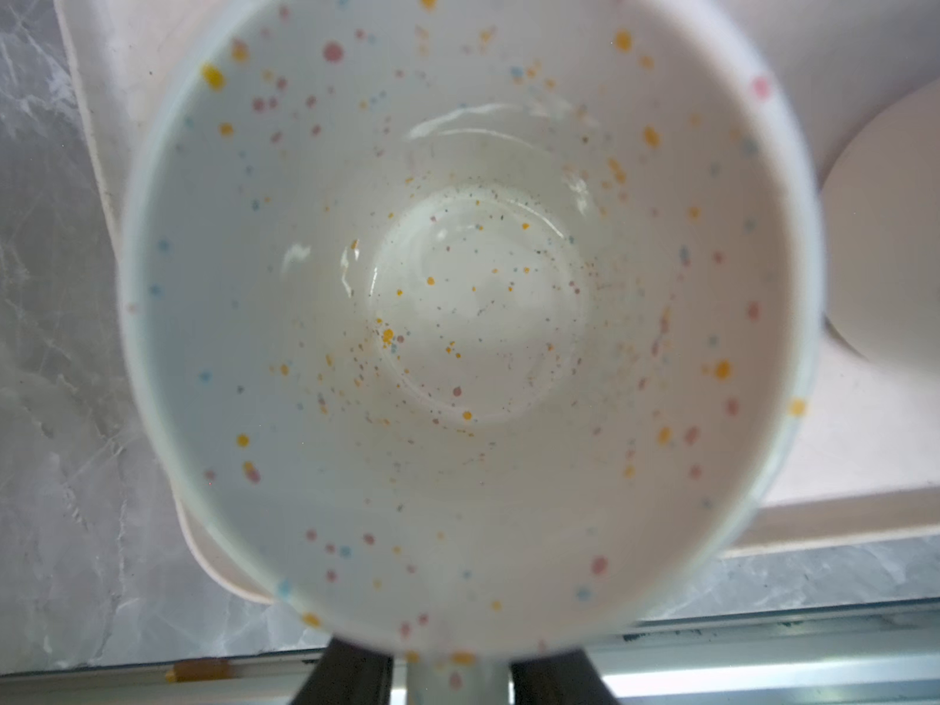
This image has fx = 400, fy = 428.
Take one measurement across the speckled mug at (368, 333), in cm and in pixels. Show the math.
Physical size: about 8.7 cm
Opposite edges: (123, 333), (818, 333)
Size in the image = 818 - 123 = 695 px
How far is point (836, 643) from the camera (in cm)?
14.4
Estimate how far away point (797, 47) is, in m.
0.12
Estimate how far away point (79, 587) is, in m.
0.18
